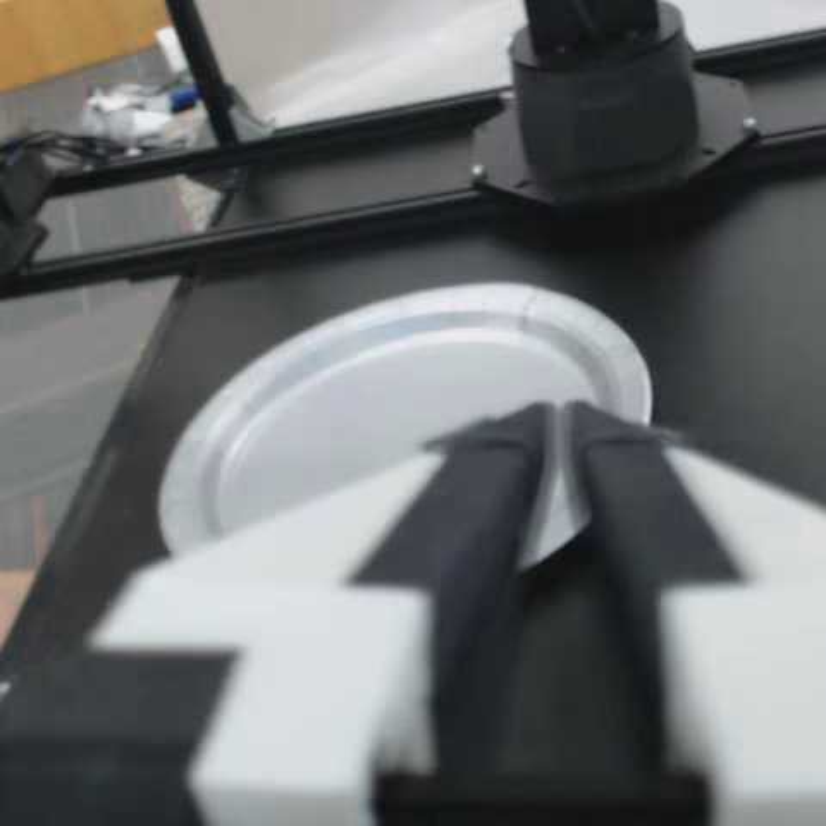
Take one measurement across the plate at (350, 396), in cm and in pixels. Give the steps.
True span ~ 27.3 cm
Edge pixels: (171, 460), (622, 330)
Apparent span = sqrt((622 - 171)**2 + (460 - 330)**2) = 469 px
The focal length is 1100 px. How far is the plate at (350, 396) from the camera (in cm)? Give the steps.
Distance = focal length * true span / apparent span = 1100 * 27.3 / 469 = 64.0 cm
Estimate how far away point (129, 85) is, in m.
4.57
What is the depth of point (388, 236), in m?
0.84
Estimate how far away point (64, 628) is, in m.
0.55
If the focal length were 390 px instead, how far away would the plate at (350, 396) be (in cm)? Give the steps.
Distance = focal length * true span / apparent span = 390 * 27.3 / 469 = 22.7 cm
